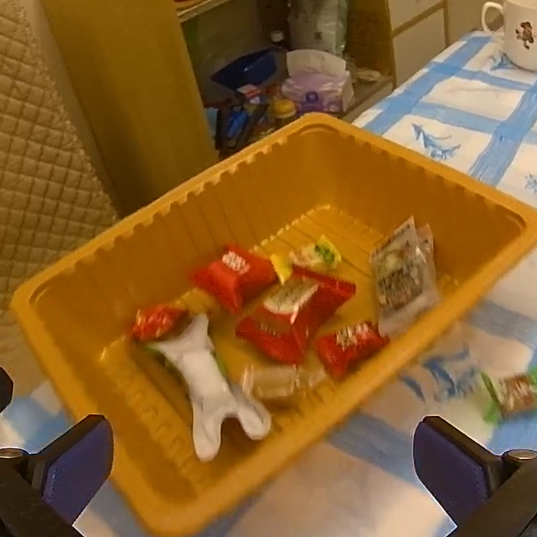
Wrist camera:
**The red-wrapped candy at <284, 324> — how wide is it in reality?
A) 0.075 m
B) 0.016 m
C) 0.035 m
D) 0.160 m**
C

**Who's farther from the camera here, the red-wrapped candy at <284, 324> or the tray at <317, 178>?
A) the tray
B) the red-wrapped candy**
A

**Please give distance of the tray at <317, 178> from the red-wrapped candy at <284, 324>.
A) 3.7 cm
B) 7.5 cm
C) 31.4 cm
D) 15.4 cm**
D

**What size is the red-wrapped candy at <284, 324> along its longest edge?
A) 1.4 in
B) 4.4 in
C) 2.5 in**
C

